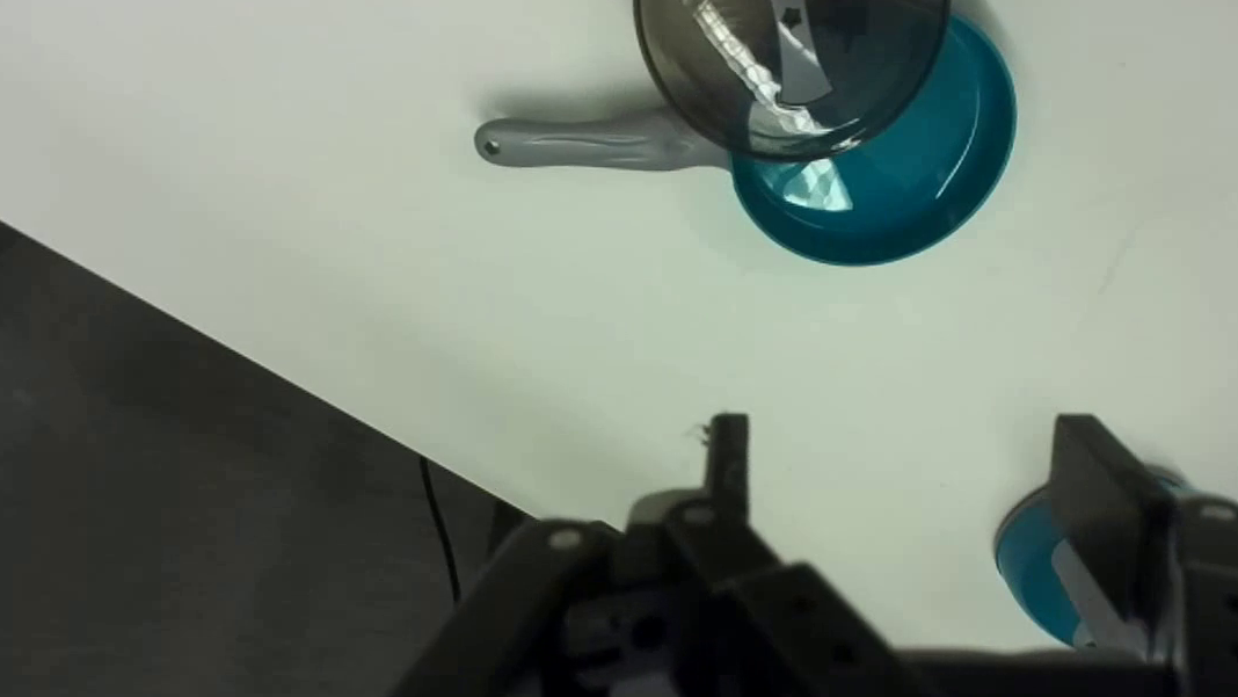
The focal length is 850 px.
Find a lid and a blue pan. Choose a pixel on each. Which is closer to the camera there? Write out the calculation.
Lid: at (853, 50), depth ≈ 31.5 cm
Blue pan: at (922, 194), depth ≈ 38.4 cm
Comparison: 31.5 < 38.4
Answer: lid
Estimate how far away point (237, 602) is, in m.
0.96
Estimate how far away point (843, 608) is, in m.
0.10
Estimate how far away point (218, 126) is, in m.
0.34
